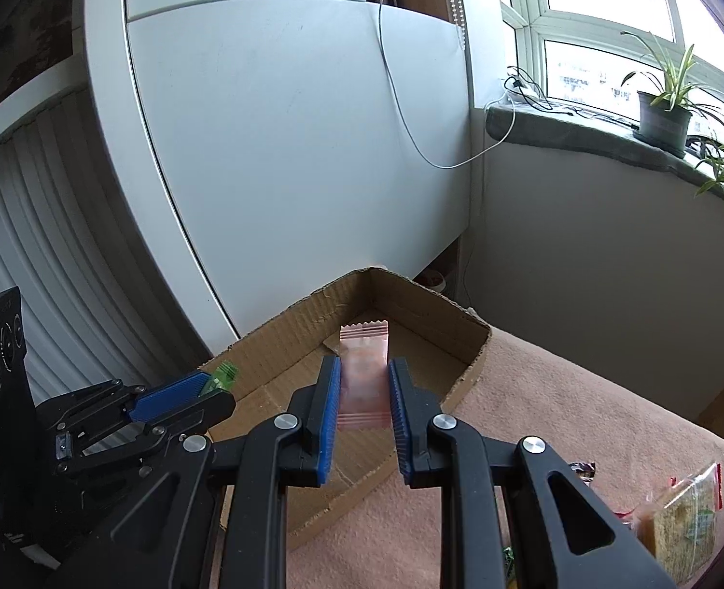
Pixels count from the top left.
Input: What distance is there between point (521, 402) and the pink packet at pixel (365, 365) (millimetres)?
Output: Roughly 200 mm.
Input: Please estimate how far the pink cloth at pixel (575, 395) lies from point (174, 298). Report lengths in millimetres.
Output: About 410 mm, straight-line.
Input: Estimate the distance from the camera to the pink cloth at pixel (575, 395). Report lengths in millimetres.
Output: I'd say 227 mm.
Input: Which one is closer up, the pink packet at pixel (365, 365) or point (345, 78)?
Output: The pink packet at pixel (365, 365) sits closer.
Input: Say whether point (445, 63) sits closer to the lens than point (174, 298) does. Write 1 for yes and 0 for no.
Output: 0
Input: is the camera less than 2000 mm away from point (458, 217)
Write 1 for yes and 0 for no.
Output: 1
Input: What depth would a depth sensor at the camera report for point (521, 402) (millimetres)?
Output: I'd estimate 238 mm.
